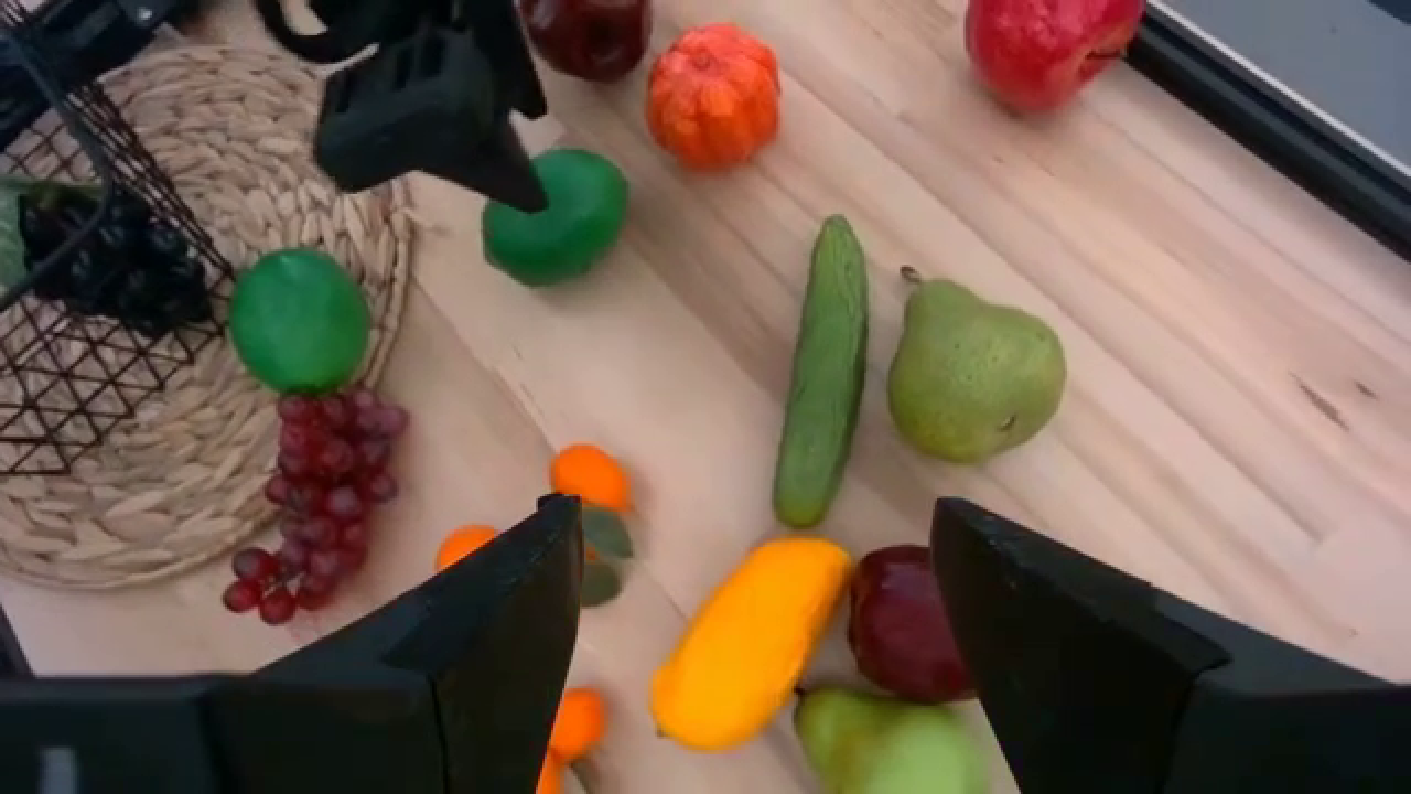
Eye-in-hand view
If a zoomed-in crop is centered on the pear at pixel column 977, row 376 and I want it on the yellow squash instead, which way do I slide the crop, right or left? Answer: left
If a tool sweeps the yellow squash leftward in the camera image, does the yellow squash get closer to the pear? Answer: no
